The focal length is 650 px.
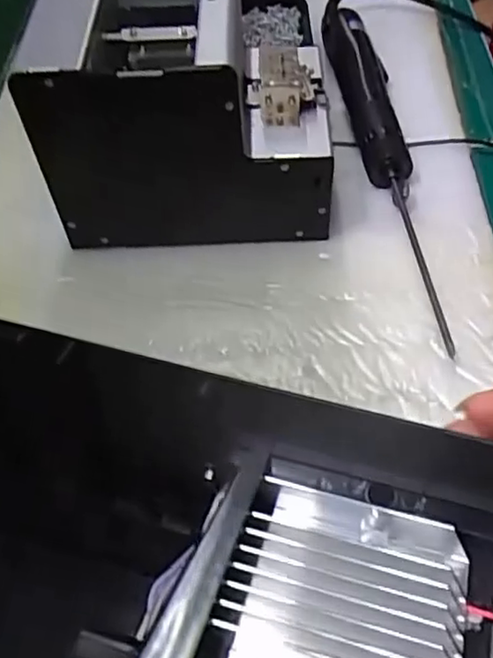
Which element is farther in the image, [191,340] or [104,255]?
[104,255]

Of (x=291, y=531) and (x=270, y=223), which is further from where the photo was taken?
(x=270, y=223)

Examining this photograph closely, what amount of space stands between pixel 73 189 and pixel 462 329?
10.25 inches

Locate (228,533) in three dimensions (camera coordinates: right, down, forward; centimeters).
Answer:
(-0.6, 6.5, 21.4)

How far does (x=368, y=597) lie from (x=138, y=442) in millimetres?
146

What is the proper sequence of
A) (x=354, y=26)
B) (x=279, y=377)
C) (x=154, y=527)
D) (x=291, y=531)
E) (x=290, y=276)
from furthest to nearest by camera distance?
(x=354, y=26) → (x=290, y=276) → (x=279, y=377) → (x=154, y=527) → (x=291, y=531)

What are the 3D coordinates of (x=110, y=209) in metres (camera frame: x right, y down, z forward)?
(-0.089, -0.079, 0.430)

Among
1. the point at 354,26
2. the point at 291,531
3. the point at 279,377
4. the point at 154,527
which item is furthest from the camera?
the point at 354,26

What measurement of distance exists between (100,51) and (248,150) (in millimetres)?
111

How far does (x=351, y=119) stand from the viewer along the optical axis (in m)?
0.505

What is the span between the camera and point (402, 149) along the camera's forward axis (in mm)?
455

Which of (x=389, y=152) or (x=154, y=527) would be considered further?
(x=389, y=152)

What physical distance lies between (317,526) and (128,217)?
10.50 inches

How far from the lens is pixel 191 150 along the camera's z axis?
39.0 cm

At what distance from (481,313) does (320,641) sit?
9.93 inches

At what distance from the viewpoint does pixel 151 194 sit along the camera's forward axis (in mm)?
420

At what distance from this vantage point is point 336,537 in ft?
0.772

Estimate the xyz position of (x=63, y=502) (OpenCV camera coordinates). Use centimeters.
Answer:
(-9.1, 8.6, 33.4)

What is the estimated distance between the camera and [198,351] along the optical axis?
0.406 m

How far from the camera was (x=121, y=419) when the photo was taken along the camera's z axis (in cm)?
32.7

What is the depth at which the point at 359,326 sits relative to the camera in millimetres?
406

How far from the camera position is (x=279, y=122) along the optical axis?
41.5cm

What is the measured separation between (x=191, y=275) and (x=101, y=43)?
155 millimetres
